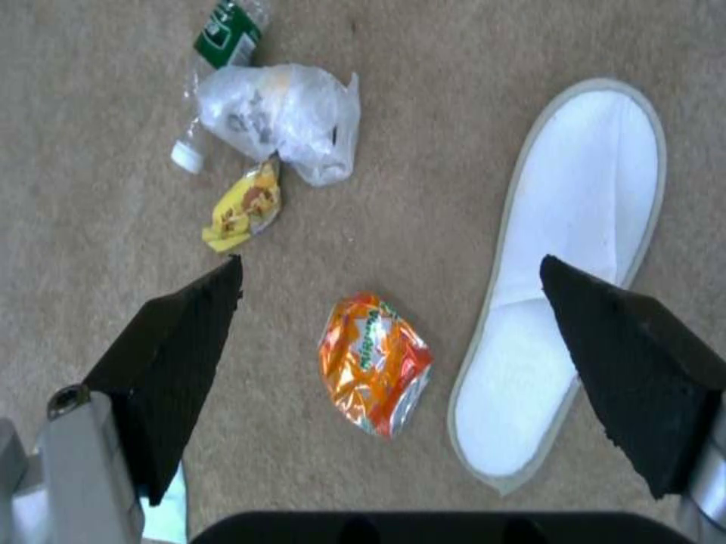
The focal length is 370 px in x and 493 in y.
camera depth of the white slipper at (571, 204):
12 in
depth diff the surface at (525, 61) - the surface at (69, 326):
-6 in
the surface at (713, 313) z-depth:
11 in
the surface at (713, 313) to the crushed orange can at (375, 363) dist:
11 in
